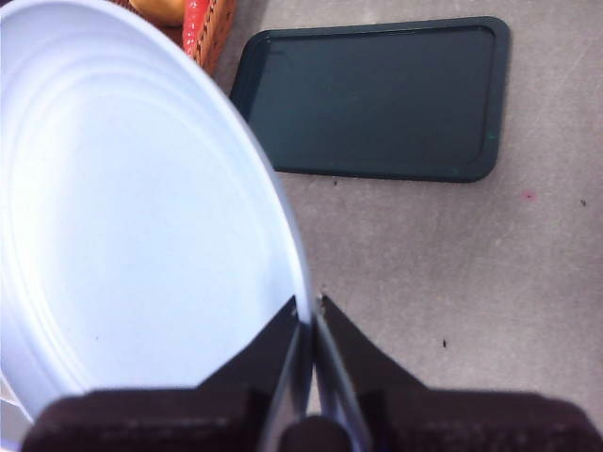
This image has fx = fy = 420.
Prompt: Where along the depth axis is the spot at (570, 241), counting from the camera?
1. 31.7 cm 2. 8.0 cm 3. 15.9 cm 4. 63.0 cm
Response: 1

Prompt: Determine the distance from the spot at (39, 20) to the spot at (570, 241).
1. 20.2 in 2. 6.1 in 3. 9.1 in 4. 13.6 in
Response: 4

